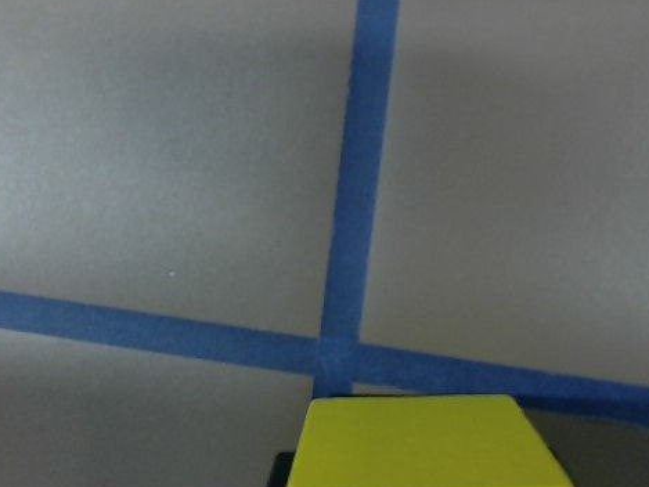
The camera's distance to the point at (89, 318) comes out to 0.17 m.
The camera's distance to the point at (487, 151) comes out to 0.15 m.
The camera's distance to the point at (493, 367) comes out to 0.16 m.
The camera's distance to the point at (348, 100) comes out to 0.16 m.
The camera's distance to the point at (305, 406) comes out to 0.16 m.
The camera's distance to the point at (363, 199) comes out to 0.16 m.
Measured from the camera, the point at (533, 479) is 0.11 m away.
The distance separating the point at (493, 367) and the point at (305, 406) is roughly 0.05 m.
